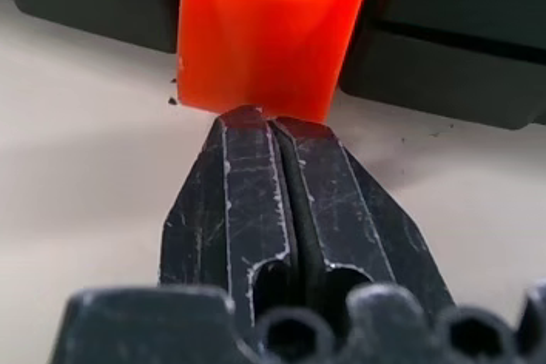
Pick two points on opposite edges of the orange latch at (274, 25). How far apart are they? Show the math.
Physical size ≈ 2.8 cm
Edges: (179, 5), (348, 42)
Apparent size = √((348 - 179)² + (42 - 5)²) = 173 px
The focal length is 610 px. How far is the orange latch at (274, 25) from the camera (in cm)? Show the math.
Depth = focal length × physical size / apparent size = 610 × 2.8 / 173 = 9.9 cm
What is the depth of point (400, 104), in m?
0.128
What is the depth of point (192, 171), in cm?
8.0
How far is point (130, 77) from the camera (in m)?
0.133
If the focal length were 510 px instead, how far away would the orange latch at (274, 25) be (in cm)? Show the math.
Depth = focal length × physical size / apparent size = 510 × 2.8 / 173 = 8.3 cm
